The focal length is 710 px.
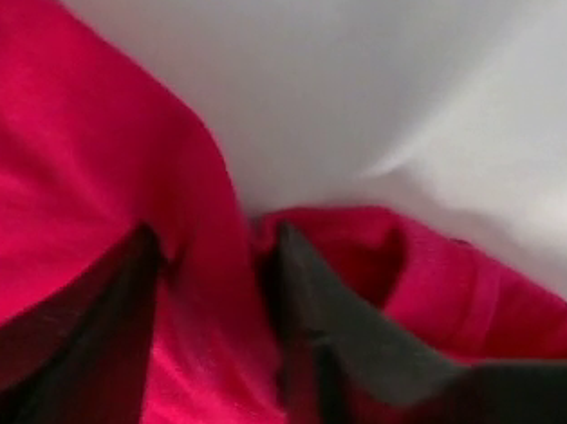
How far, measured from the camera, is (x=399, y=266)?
0.148 metres

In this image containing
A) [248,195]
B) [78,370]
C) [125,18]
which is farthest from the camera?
[248,195]

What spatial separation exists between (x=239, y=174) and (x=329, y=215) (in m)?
0.020

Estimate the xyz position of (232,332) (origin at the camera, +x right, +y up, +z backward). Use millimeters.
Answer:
(-10, -23, -140)

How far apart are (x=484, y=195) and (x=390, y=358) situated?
74 mm

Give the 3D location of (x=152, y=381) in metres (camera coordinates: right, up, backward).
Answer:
(-0.028, -0.036, -0.153)

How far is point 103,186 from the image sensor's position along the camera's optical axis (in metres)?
0.128

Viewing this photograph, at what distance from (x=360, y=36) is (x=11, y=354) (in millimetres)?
76

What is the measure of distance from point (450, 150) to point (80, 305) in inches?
3.04

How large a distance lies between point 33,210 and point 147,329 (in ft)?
0.103

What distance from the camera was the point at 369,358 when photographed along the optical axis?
82 millimetres

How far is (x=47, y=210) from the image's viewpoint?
13.0cm

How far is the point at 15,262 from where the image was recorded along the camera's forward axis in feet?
0.446

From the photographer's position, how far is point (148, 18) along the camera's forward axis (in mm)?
114

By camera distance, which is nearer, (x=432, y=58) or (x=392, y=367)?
(x=392, y=367)

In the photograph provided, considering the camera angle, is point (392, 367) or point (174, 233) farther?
point (174, 233)

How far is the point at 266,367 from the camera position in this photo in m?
0.146

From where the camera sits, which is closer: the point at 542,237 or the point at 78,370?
the point at 78,370

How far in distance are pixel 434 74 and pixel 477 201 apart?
0.108 ft

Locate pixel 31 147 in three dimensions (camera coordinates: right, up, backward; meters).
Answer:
(-0.044, 0.011, -0.122)

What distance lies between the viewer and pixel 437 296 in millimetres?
150

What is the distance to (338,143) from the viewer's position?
0.444 feet

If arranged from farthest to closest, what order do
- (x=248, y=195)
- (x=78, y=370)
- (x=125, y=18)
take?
(x=248, y=195) > (x=125, y=18) > (x=78, y=370)
